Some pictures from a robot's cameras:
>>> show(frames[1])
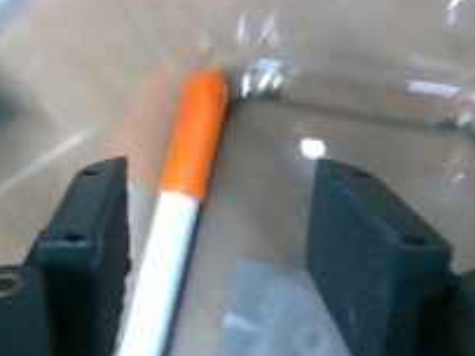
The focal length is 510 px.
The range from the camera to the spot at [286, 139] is 19.6 cm.
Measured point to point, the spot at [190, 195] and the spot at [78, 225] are 10.2 cm apart.
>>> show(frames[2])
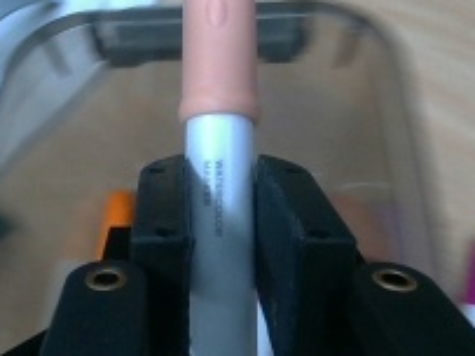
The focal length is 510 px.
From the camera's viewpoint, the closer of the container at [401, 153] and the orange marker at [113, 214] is the container.
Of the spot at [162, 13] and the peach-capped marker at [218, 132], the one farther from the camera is the spot at [162, 13].
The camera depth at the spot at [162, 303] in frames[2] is 7.8 cm.
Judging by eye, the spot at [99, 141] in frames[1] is 20.2 cm from the camera.
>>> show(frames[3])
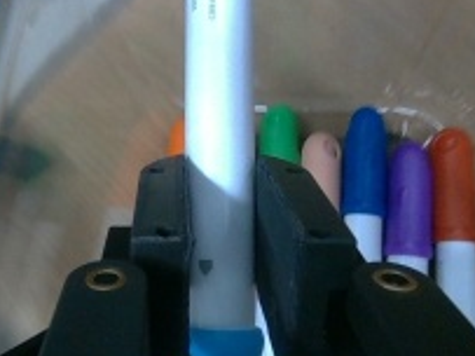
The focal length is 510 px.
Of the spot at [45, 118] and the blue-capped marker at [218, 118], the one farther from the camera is the spot at [45, 118].
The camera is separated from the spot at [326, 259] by 7.5 cm.
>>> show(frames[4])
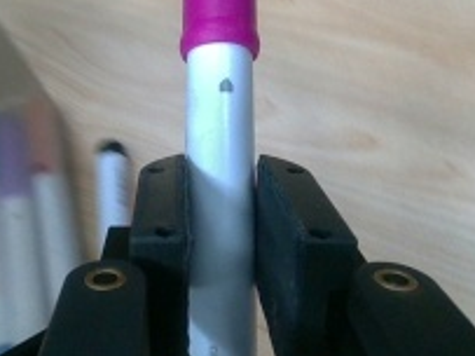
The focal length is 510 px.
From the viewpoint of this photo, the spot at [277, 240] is 8.8 cm away.
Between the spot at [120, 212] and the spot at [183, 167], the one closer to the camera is the spot at [183, 167].
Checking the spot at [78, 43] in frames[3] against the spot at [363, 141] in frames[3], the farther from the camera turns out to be the spot at [78, 43] in frames[3].
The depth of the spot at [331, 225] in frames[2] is 8.2 cm.
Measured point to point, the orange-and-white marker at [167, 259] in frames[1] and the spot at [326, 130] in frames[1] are 7.6 cm apart.
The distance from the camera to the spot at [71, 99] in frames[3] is 26.1 cm.
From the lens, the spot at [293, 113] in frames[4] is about 24.9 cm away.
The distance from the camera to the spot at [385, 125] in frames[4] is 24.2 cm.
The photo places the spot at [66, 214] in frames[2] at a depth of 31.7 cm.
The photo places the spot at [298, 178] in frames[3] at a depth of 9.3 cm.
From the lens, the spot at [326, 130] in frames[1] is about 19.6 cm away.
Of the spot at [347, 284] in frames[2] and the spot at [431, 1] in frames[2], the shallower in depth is the spot at [347, 284] in frames[2].
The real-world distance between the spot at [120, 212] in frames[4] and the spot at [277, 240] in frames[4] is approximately 15.2 cm.
